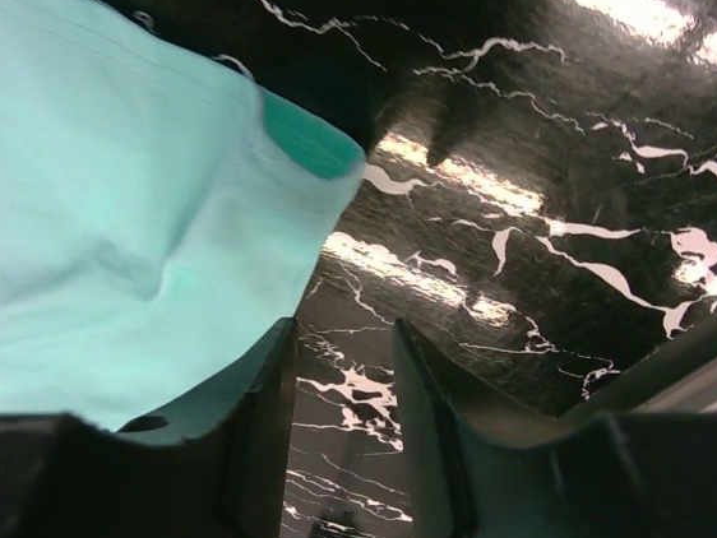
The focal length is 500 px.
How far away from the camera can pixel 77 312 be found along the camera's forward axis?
265 millimetres

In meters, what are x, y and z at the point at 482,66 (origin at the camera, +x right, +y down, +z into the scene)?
(0.036, -0.059, 0.145)

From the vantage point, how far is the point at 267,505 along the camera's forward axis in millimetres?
99

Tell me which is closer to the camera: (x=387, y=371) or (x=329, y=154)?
(x=329, y=154)

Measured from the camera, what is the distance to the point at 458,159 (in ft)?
0.548

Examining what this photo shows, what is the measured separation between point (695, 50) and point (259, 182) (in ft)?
0.434

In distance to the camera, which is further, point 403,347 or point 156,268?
point 156,268

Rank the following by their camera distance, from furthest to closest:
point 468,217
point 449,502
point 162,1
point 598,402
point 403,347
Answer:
point 598,402 > point 468,217 > point 162,1 > point 403,347 > point 449,502

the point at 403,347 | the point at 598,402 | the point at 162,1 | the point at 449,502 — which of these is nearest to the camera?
the point at 449,502

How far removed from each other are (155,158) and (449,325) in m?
0.138

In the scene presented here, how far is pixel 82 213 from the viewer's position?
0.215 meters

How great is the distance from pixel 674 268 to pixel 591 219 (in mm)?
37

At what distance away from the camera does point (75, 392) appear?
32.4cm

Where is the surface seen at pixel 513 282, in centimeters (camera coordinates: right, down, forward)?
(6.1, 0.5, 19.8)

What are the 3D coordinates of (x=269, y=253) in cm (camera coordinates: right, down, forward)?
(-3.4, -0.6, 19.0)

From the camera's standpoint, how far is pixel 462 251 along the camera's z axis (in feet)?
0.631

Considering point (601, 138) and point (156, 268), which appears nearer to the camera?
point (601, 138)

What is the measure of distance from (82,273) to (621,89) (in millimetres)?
239

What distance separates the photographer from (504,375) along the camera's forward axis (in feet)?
0.773

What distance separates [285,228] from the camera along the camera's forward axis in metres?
0.181

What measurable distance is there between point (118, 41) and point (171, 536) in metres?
0.154

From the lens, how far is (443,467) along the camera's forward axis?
0.252 ft

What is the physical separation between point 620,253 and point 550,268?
2.4 cm
